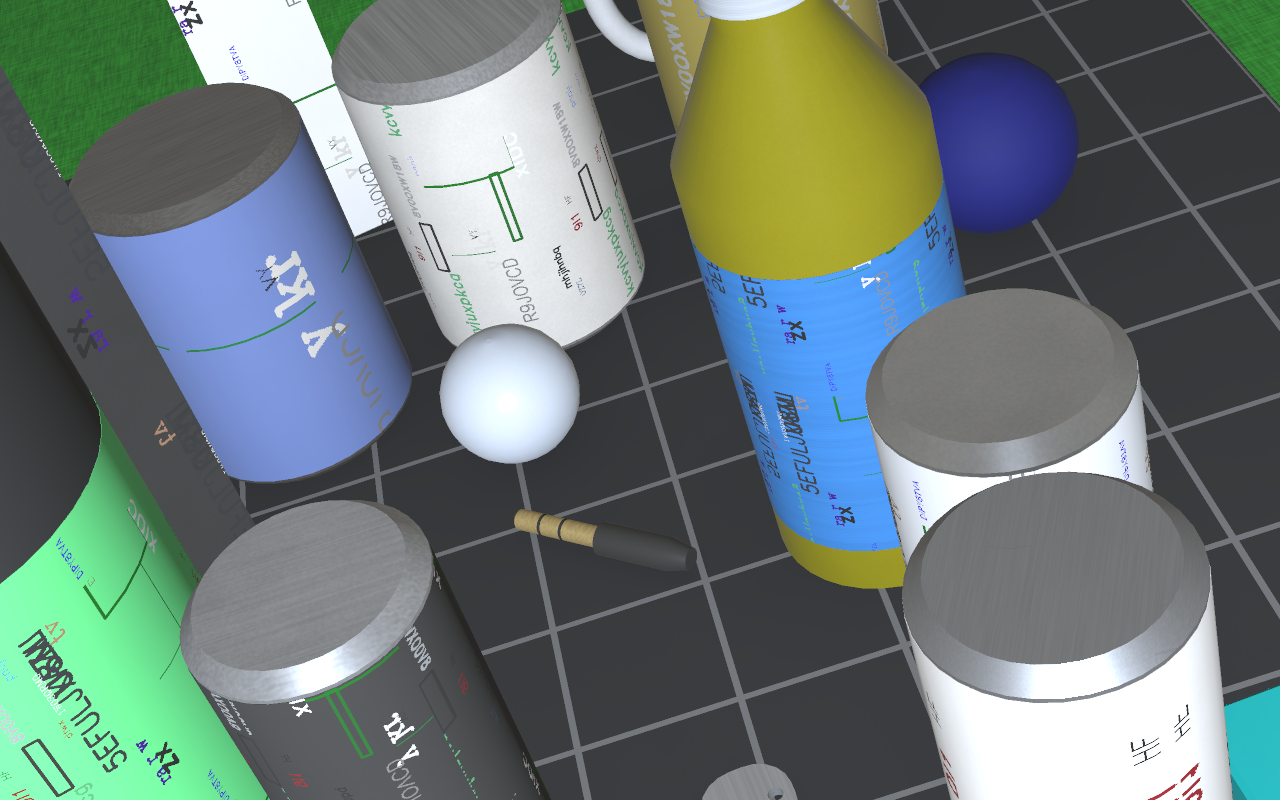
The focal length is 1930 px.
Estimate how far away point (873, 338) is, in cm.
46.5
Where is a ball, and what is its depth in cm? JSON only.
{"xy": [509, 393], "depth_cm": 56.9}
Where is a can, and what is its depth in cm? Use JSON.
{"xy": [247, 279], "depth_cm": 56.6}
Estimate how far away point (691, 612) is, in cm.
53.3
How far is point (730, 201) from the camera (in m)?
0.45
